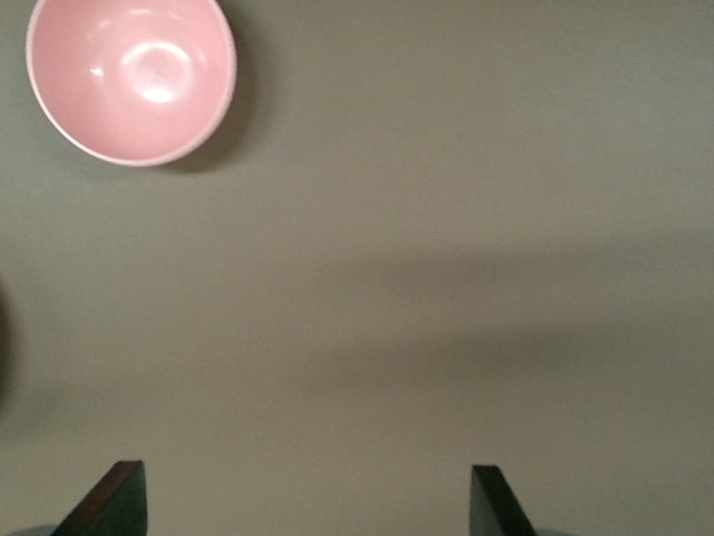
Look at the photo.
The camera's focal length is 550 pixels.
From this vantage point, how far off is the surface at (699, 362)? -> 47.0 cm
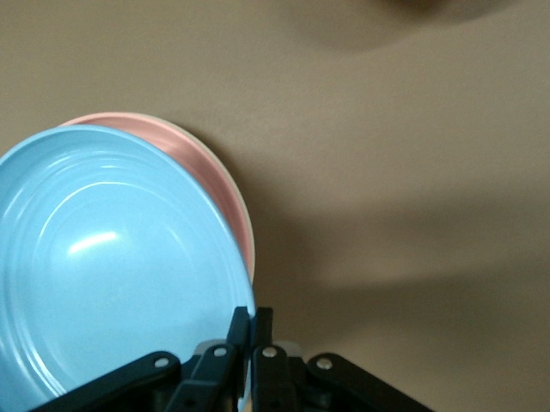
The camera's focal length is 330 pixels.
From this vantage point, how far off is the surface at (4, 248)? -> 18.5 cm
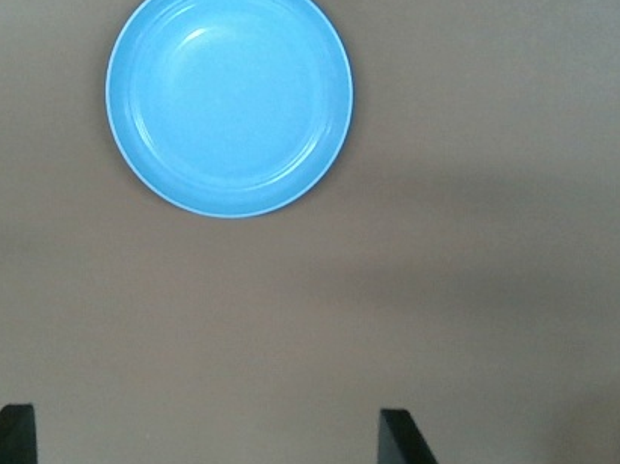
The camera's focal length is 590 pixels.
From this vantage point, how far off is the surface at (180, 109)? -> 47.6 cm
